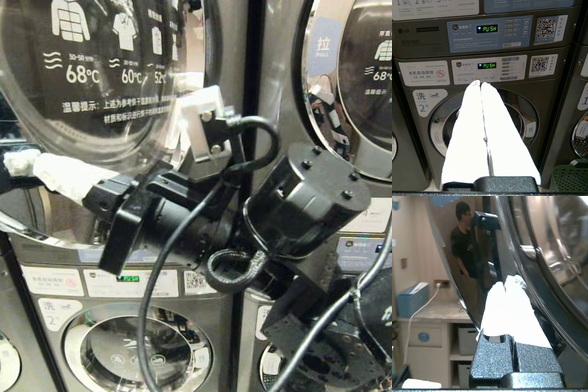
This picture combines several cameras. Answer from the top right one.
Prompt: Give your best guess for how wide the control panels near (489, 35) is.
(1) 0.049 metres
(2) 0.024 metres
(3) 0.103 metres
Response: (3)

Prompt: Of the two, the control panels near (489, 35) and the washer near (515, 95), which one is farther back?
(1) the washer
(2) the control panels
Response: (1)

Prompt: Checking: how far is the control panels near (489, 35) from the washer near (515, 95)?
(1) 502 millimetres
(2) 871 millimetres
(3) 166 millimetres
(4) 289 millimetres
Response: (4)

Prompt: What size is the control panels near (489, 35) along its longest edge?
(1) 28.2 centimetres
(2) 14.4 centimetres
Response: (1)

